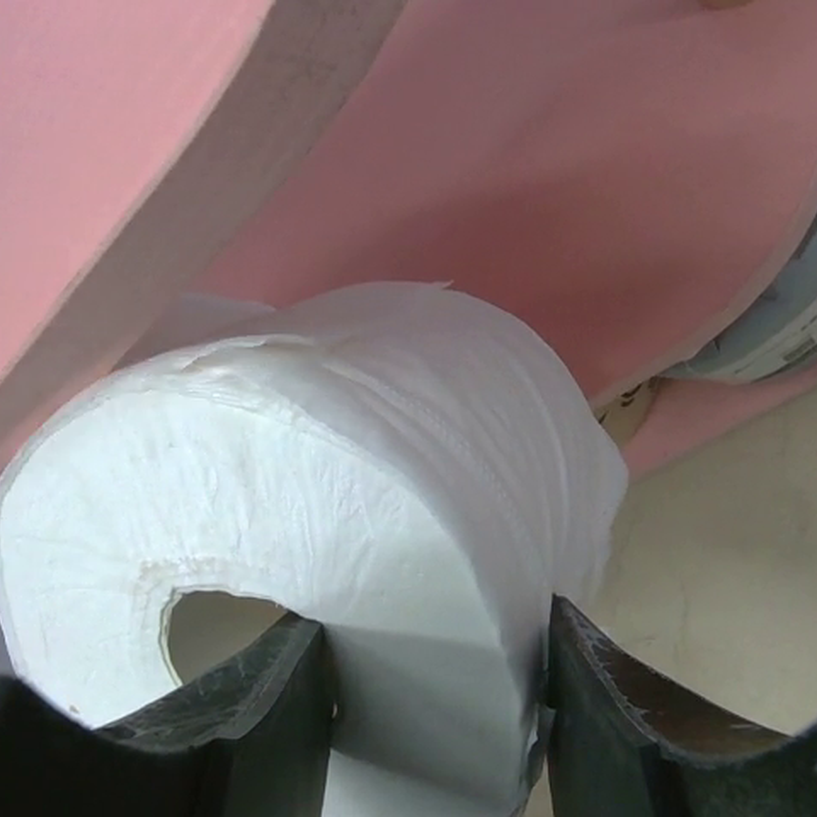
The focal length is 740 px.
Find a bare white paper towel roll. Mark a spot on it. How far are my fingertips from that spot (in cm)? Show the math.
Where the fingertips would meet: at (438, 600), depth ≈ 14.6 cm
Bare white paper towel roll: at (349, 463), depth ≈ 10.8 cm
Forward = object depth - fingertip depth = 10.8 - 14.6 = -3.8 cm
Right of the fingertips ≈ -1.2 cm
Down from the fingertips ≈ -2.9 cm
Total distance = √(forward² + right² + down²) = √((-3.8)² + (-1.2)² + (-2.9)²) = 4.9 cm
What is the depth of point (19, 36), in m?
0.12
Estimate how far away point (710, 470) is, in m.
0.41
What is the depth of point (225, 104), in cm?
8.6
